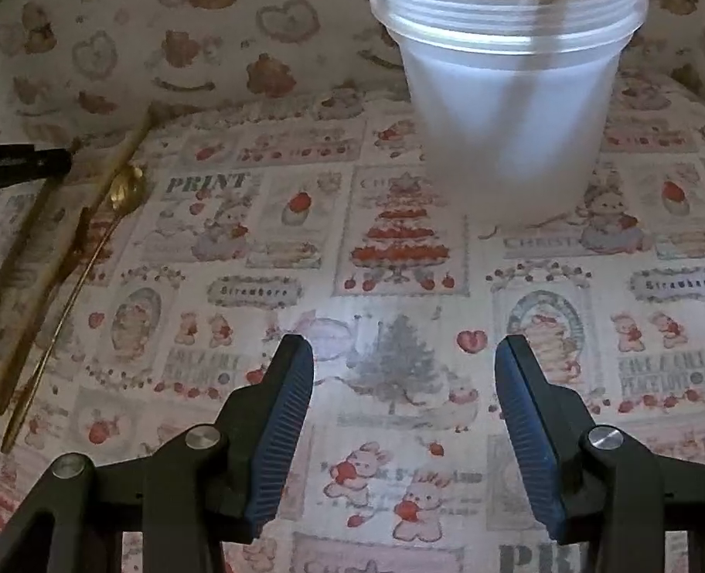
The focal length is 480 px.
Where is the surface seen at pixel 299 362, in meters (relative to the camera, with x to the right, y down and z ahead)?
(-0.012, 0.017, 0.105)

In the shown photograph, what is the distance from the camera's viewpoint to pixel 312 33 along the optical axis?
235mm

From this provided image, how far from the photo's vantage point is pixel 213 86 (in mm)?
270

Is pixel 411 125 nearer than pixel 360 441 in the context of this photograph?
No

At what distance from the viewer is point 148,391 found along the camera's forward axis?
0.184 metres

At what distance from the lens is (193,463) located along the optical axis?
73mm

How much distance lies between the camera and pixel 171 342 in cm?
19.6

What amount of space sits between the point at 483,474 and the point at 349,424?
4.8cm

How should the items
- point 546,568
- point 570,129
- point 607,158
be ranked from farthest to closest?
point 607,158
point 570,129
point 546,568

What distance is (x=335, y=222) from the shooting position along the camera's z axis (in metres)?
0.211

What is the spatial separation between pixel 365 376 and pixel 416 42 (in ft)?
0.373

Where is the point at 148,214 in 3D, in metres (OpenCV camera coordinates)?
(-0.114, -0.037, 0.246)

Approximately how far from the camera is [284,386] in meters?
0.095

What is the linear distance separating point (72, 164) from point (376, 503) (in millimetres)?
308

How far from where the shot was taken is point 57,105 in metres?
0.277

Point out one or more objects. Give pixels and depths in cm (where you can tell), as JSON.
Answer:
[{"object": "clear plastic cup", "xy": [513, 88]}, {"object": "raised padded wall", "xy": [220, 28], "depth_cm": 23.4}]

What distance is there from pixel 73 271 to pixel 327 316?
6.15 inches

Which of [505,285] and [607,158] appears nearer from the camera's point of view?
[505,285]
